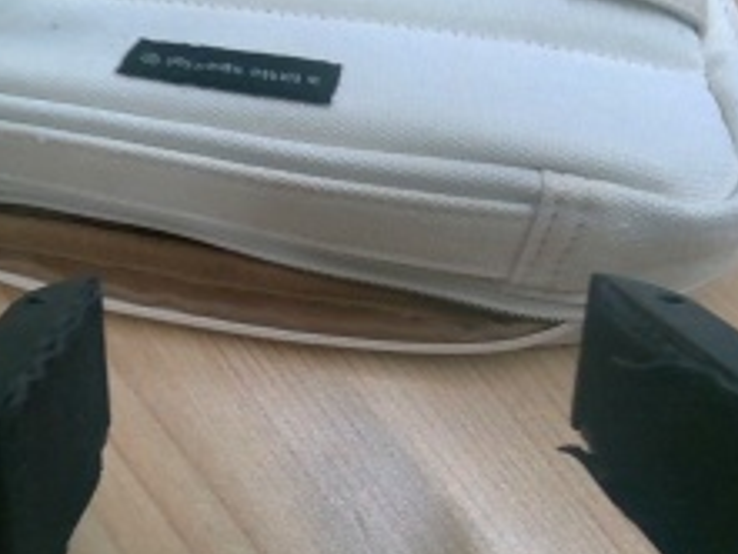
From the lens, the surface at <632, 115> is about 143 millimetres away.
Measured from the camera, the surface at <522, 81> is 143 millimetres away.
Between the surface at <245, 275> and the surface at <656, 168>, the one that lies farther from the camera is the surface at <245, 275>.
The surface at <148, 95> appears at a camera distance of 128 millimetres.
